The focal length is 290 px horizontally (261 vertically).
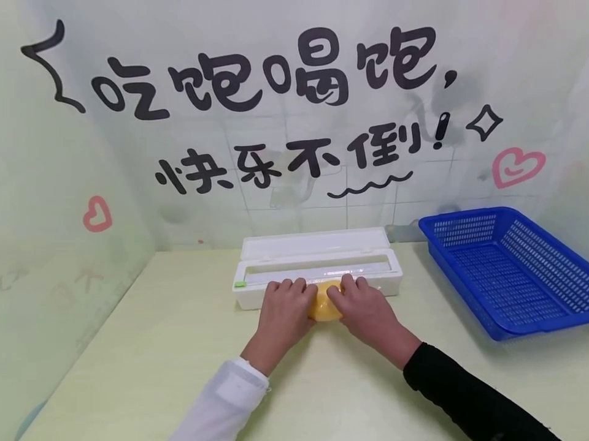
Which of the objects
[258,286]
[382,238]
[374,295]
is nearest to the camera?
[374,295]

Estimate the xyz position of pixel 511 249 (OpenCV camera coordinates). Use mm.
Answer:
(537, 79, 657)

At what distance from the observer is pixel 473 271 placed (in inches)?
25.05

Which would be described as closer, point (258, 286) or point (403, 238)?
point (258, 286)

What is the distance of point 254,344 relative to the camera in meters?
0.45

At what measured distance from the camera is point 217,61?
0.52 metres

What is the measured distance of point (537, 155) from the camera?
1.909ft

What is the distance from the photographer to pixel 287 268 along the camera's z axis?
2.108ft

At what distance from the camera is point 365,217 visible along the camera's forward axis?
0.73m

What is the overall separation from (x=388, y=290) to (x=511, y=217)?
1.256 feet

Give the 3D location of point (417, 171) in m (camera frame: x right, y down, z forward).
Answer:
(0.279, -0.123, 0.631)

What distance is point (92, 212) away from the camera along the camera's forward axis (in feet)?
2.09

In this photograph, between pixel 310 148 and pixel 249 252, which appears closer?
pixel 310 148

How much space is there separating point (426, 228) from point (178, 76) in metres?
0.60

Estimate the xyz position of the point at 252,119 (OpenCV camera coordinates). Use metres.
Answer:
(-0.080, -0.216, 0.583)

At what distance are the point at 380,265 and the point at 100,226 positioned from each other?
0.58 meters

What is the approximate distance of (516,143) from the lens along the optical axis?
572 mm

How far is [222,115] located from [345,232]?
37.7 cm

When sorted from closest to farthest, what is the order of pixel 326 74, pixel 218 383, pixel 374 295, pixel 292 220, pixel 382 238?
pixel 218 383
pixel 374 295
pixel 326 74
pixel 382 238
pixel 292 220

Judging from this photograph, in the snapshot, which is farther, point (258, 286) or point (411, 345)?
point (258, 286)

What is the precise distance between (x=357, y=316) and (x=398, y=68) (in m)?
0.47

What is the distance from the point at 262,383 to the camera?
0.41 m

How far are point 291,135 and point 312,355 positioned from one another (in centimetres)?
46.2
